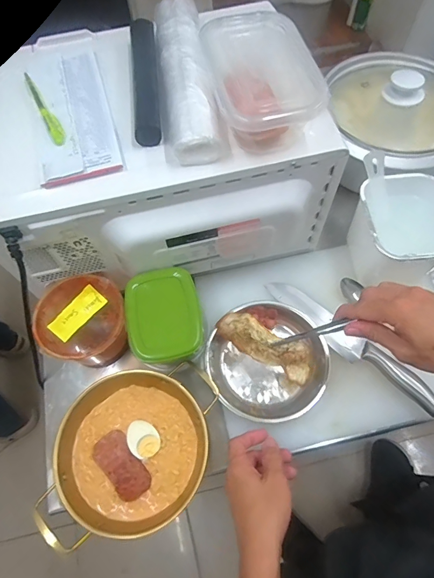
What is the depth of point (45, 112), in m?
0.453
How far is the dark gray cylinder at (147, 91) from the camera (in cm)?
46.6
